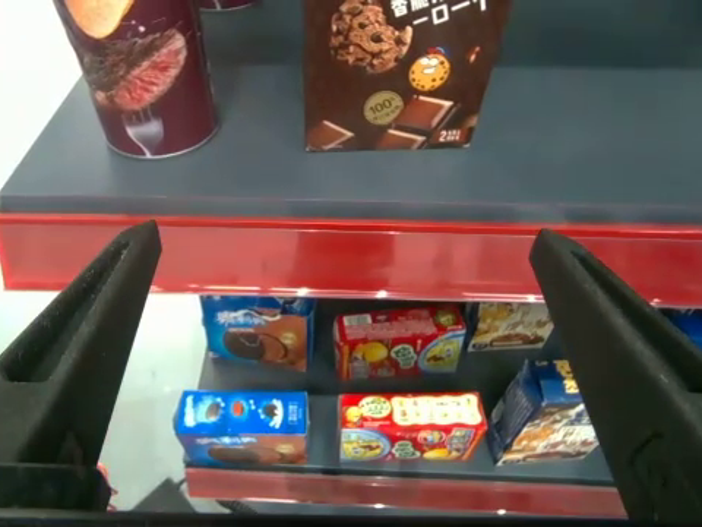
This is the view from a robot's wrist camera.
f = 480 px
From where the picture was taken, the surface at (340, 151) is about 25.2 cm away.
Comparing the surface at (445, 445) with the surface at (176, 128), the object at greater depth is the surface at (445, 445).
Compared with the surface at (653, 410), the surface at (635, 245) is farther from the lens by 15.0 cm.
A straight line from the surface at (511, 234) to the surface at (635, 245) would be 5.8 cm long.
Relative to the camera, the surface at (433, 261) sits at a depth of 23.6 cm.
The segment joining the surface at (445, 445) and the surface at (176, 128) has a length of 43.4 cm.
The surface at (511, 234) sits 23.1 cm from the camera.
